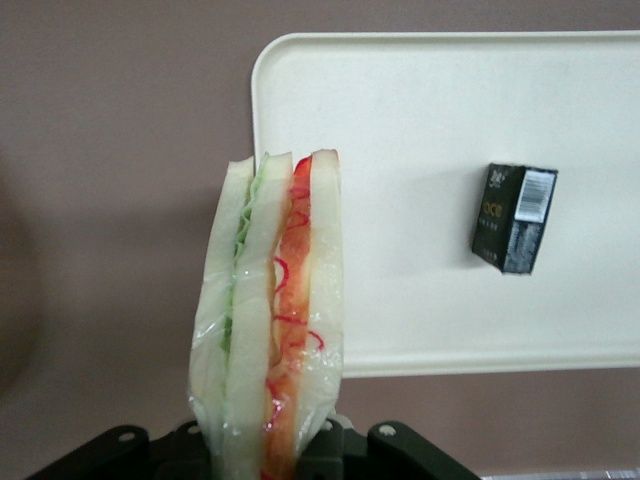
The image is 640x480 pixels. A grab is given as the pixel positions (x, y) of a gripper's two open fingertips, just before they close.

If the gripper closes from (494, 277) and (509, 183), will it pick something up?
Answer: No

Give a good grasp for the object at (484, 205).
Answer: [[468, 260], [547, 167]]

